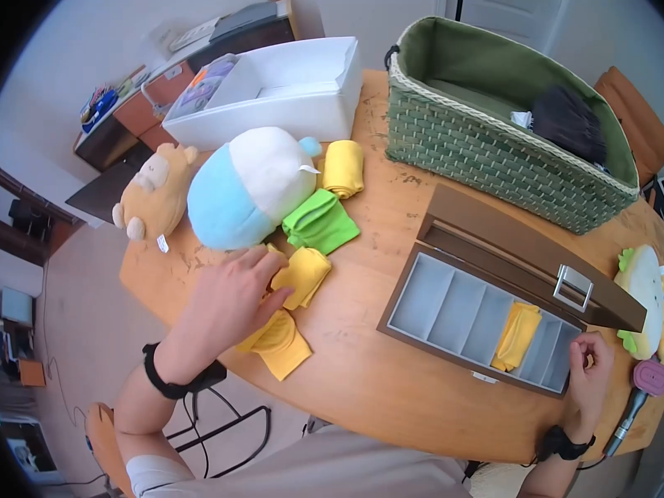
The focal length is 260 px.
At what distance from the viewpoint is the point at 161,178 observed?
38.3 cm

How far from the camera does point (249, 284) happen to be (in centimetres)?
24.2

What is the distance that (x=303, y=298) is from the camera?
0.342 m

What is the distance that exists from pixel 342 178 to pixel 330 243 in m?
0.096

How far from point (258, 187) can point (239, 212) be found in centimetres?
4.0

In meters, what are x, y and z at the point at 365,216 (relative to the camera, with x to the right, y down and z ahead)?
(0.050, -0.049, 0.381)

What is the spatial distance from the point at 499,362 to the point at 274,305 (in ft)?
0.982

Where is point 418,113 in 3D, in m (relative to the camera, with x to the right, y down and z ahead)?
(0.105, -0.172, 0.273)

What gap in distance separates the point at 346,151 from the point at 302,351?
0.299m

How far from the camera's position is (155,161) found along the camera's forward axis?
1.289 feet

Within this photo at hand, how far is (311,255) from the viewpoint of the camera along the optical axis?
0.334 metres

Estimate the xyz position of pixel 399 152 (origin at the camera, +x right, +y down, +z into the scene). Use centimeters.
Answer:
(10.2, -15.2, 36.6)

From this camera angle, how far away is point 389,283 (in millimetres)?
351

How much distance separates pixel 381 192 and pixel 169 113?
46.1 centimetres

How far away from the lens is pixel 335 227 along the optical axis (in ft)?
1.163

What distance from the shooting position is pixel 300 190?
333mm

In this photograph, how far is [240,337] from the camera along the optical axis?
0.244 metres

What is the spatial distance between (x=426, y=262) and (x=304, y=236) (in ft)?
0.533
